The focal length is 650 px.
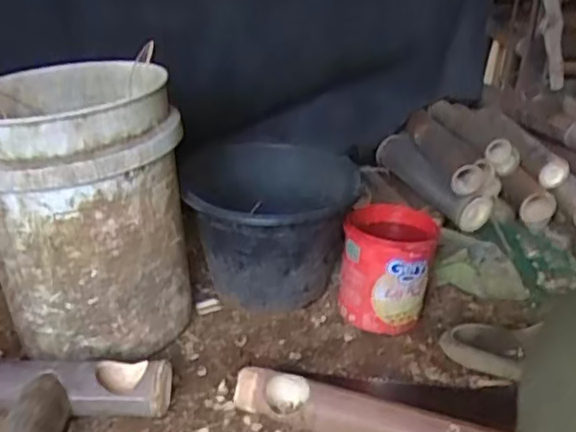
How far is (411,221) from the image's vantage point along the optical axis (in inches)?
41.45

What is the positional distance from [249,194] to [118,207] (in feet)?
1.259

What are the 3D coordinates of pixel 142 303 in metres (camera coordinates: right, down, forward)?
(-0.198, 0.119, 0.873)

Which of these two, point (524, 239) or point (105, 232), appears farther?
point (524, 239)

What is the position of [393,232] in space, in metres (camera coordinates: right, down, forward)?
(0.171, 0.027, 1.056)

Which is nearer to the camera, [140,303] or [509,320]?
[140,303]

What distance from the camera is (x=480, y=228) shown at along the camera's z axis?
1267 millimetres

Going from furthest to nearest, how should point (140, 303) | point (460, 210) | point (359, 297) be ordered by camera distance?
point (460, 210) → point (359, 297) → point (140, 303)

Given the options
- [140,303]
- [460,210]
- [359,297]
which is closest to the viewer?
[140,303]

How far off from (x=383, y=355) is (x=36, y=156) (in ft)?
1.788

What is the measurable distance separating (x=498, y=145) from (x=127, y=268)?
2.489 feet

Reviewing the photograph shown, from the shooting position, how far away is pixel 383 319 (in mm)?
989

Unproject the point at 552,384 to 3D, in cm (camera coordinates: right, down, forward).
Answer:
(8.0, 5.1, 19.9)

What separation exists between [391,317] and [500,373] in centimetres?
17.2

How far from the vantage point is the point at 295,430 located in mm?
793

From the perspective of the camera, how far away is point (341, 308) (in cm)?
99.9

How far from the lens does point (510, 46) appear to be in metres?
2.049

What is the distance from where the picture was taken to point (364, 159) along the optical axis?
140.0 cm

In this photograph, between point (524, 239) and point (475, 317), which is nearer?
point (475, 317)

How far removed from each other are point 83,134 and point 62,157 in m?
0.035

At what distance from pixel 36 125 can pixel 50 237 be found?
0.145 m

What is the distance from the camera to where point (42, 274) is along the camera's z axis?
2.634 ft

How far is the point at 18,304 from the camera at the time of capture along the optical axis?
857 millimetres
